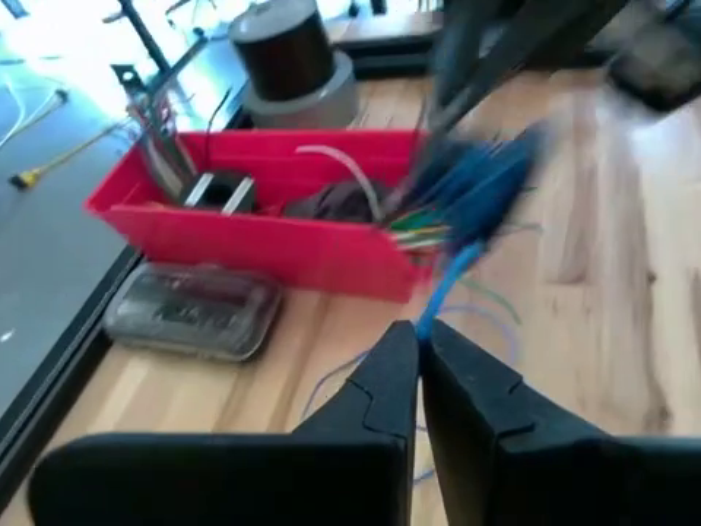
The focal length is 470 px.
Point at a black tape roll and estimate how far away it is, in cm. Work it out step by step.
Pixel: (285, 56)
Endpoints: (243, 62), (325, 35)
Apparent size = sqrt((325 - 243)**2 + (62 - 35)**2) = 86 px
Actual size ~ 9.1 cm
Distance from the camera = focal length * actual size / apparent size = 470 * 9.1 / 86 = 49.7 cm
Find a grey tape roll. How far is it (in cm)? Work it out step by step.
Pixel: (324, 108)
Endpoints: (253, 120), (355, 83)
Apparent size = sqrt((355 - 253)**2 + (120 - 83)**2) = 109 px
Actual size ~ 12.3 cm
Distance from the camera = focal length * actual size / apparent size = 470 * 12.3 / 109 = 53.0 cm
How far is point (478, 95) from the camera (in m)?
0.197
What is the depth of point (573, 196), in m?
0.403
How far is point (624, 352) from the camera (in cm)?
31.0
